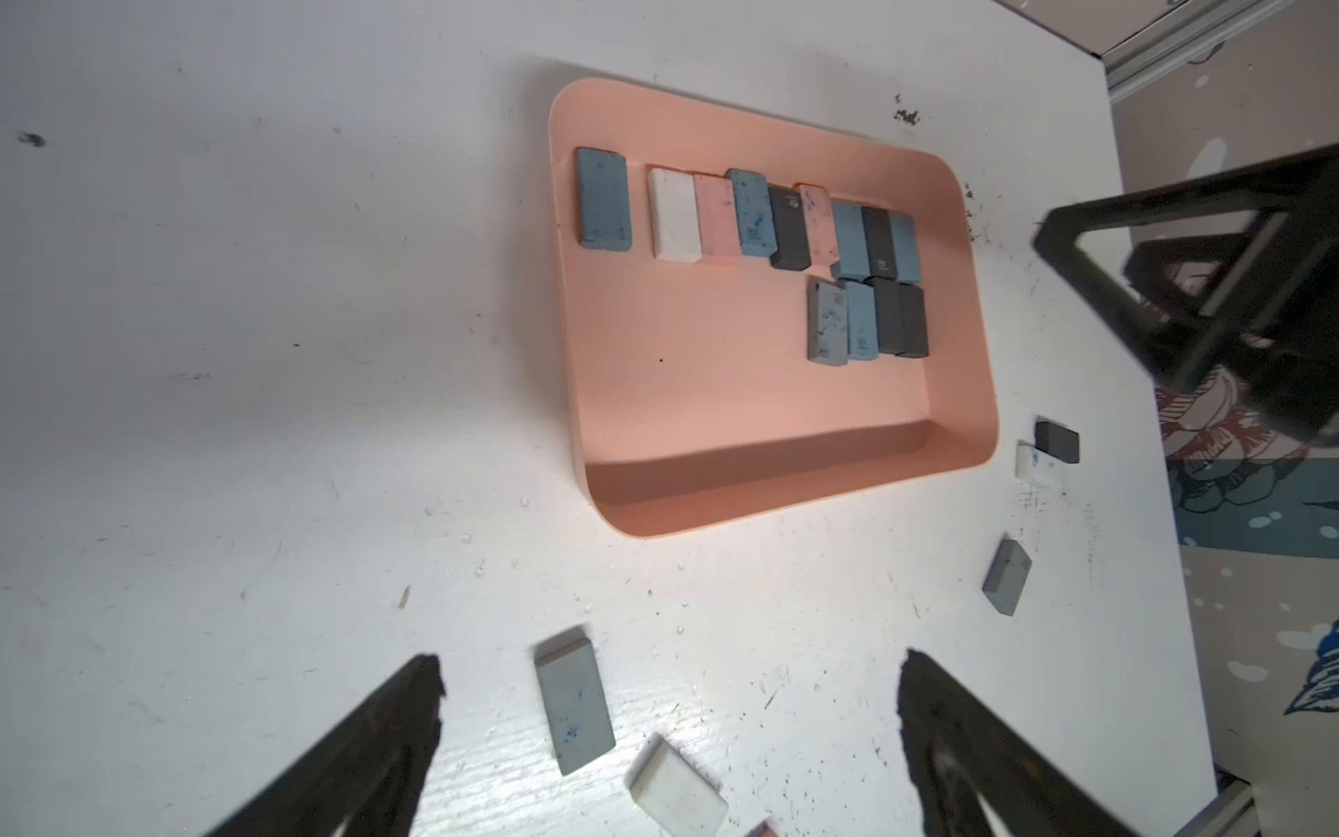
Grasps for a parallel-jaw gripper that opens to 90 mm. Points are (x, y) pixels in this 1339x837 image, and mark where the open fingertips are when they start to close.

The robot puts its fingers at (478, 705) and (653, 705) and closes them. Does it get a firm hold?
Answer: Yes

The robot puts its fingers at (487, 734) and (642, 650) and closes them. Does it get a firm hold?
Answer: Yes

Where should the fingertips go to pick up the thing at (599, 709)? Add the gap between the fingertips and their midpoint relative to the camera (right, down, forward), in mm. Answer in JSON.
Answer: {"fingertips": [[520, 730], [622, 675]], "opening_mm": 47, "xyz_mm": [-41, 121, 208]}

